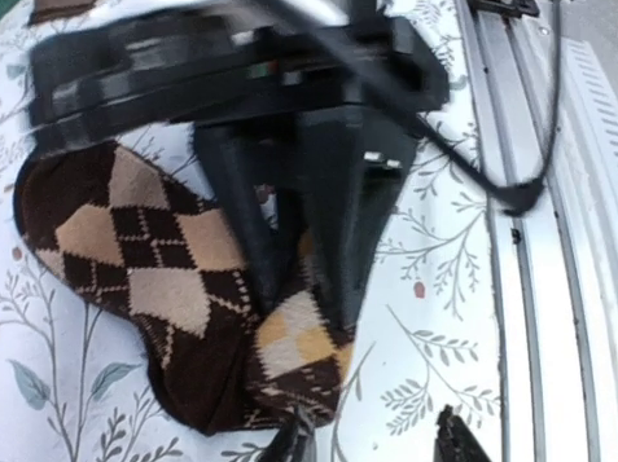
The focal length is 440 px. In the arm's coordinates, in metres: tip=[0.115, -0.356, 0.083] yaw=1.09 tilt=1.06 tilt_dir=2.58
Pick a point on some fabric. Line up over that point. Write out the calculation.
Fabric: pixel (145, 249)
Where the gripper would land: (347, 452)
Gap right in the image ~ -0.096 m
Gap up in the image ~ 0.078 m
Image right, in the arm's axes = (cos(yaw), sin(yaw)) = (cos(1.09), sin(1.09)) = (0.462, 0.887)
Image up, in the arm's axes = (-sin(yaw), cos(yaw)) = (-0.887, 0.462)
Move = gap right * image right + gap up * image up = -0.096 * (0.462, 0.887) + 0.078 * (-0.887, 0.462) = (-0.114, -0.049) m
Goal = tip + move = (0.115, -0.356) + (-0.114, -0.049) = (0.001, -0.405) m
Length of the move = sqrt((-0.114)**2 + (-0.049)**2) = 0.124 m
Lined up before the move (within 0.02 m)? 0.124 >= 0.02, so no
